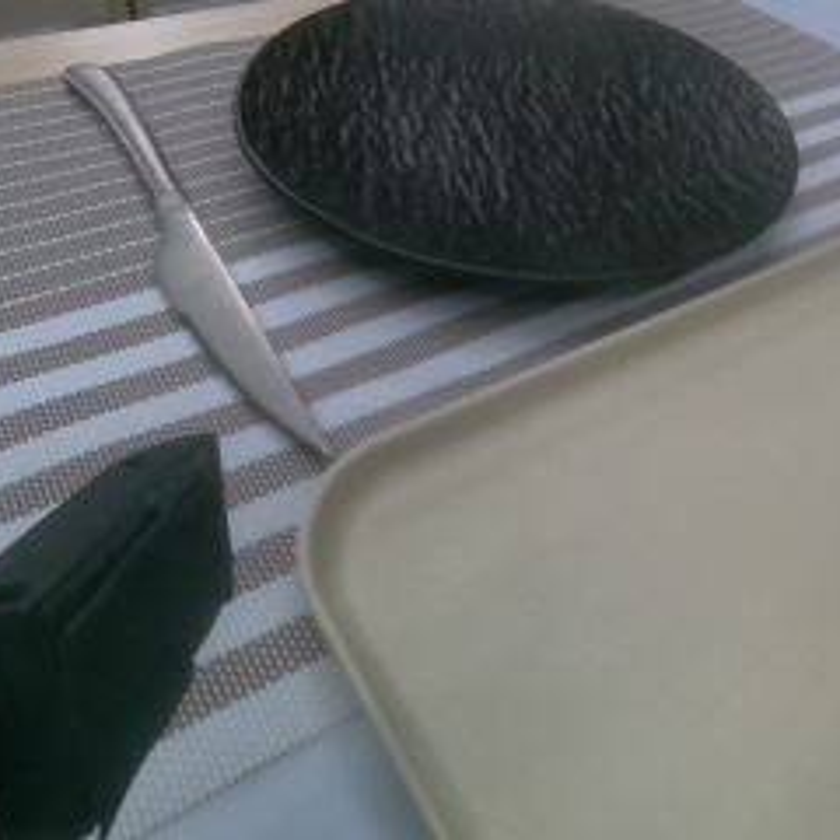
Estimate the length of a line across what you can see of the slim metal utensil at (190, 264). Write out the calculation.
Physical size ≈ 2.1 cm
Edge pixels: (158, 283), (216, 249)
Size in the image = √((216 − 158)² + (283 − 249)²) = 67 px
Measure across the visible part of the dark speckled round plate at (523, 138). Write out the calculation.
Physical size ≈ 20.2 cm
Edge pixels: (243, 141), (792, 141)
Size in the image = 792 − 243 = 549 px
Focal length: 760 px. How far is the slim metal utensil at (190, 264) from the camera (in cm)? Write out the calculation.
Distance from the camera = focal length × physical size / size in the image = 760 × 2.1 / 67 = 23.8 cm
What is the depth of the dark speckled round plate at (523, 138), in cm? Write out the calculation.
Distance from the camera = focal length × physical size / size in the image = 760 × 20.2 / 549 = 28.0 cm
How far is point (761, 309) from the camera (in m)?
0.25
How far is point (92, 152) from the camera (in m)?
0.28
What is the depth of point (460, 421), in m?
0.20
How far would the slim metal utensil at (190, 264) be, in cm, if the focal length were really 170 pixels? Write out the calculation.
Distance from the camera = focal length × physical size / size in the image = 170 × 2.1 / 67 = 5.3 cm
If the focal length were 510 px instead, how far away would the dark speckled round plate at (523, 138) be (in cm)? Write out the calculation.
Distance from the camera = focal length × physical size / size in the image = 510 × 20.2 / 549 = 18.8 cm
